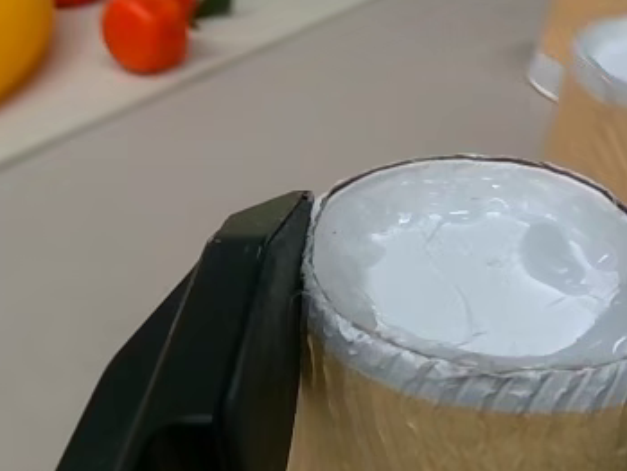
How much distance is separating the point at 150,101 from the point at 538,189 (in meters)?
0.26

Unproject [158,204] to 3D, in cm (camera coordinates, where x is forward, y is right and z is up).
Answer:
(27.2, -5.6, 1.2)

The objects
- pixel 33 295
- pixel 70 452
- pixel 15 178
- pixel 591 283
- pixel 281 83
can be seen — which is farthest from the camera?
pixel 281 83

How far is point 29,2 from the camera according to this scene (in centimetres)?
35.1

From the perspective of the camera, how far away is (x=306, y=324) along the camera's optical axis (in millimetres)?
91

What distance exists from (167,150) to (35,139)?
0.06 meters

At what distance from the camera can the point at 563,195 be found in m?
0.10

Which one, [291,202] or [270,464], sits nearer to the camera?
[270,464]

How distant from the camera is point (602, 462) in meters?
0.08

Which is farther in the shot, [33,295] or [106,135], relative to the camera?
[106,135]

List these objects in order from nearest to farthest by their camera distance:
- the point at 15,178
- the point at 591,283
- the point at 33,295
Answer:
the point at 591,283
the point at 33,295
the point at 15,178

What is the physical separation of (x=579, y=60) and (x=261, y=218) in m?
0.12

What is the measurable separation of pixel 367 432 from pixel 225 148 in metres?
0.23

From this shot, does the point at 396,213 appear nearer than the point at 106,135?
Yes

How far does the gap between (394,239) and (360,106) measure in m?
0.23

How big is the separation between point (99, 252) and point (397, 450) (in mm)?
190

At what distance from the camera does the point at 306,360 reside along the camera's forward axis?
9.1 centimetres

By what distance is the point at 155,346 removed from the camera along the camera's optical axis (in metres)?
0.07

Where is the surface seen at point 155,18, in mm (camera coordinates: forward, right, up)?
(333, -73, 101)

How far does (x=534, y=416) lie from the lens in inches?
2.92

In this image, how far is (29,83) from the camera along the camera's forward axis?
34.6cm

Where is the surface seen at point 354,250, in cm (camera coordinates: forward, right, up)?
(9.7, 0.6, -0.2)

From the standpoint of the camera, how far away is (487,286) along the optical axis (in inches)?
3.51
